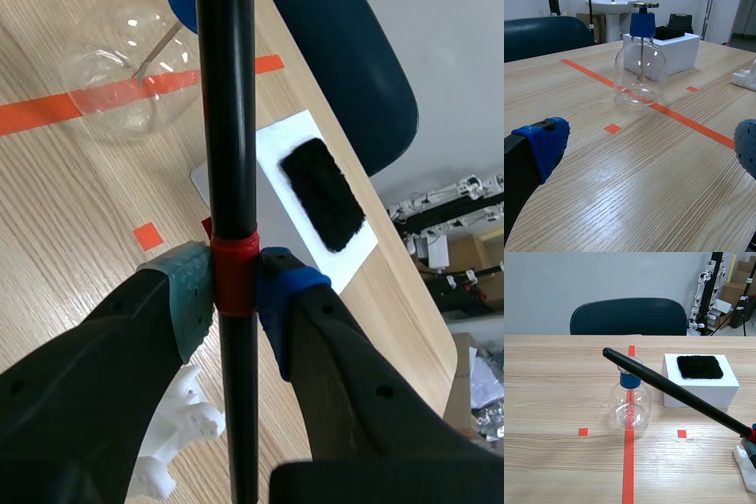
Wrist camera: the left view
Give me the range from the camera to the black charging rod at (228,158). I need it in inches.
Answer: Roughly 4.1 in.
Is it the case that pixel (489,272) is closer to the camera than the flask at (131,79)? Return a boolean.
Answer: false
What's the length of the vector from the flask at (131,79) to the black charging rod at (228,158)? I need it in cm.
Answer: They're about 29.6 cm apart.
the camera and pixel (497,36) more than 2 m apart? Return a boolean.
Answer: false
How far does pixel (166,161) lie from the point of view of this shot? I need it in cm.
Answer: I'd estimate 36.5 cm.
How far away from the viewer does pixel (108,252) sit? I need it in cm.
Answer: Somewhere near 30.5 cm.
